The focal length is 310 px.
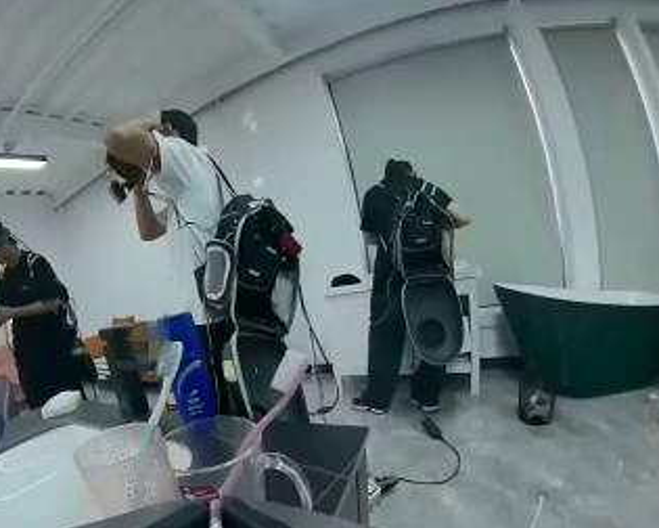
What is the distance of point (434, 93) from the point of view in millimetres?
2621

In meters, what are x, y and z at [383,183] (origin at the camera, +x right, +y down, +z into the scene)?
(0.323, -0.469, 1.961)

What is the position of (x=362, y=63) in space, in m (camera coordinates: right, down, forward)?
(0.362, -1.695, 2.703)

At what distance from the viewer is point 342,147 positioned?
9.043ft

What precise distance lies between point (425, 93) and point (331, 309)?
75.23 inches

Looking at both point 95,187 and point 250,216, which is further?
point 95,187

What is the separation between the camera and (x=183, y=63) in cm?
242.8

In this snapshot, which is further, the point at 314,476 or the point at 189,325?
the point at 189,325

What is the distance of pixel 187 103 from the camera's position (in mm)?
2858

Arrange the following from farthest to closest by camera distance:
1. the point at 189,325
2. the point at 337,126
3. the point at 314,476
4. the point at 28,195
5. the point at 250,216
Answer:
the point at 28,195, the point at 337,126, the point at 250,216, the point at 189,325, the point at 314,476

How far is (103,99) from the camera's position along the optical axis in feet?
7.764

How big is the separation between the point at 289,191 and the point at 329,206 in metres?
0.377

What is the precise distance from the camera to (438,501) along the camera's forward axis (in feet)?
3.530

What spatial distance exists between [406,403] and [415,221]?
43.72 inches

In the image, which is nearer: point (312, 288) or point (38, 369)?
point (38, 369)

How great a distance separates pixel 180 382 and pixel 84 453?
0.635ft

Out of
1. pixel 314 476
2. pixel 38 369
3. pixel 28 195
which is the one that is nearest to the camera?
pixel 314 476

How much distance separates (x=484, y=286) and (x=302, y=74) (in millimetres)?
2290

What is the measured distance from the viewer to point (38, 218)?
3335 millimetres

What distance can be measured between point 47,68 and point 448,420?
11.348 ft

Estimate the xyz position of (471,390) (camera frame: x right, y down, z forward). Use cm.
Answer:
(97.3, 77.2, 201.8)

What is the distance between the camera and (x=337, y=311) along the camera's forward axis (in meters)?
2.222

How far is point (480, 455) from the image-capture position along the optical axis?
135.1 cm
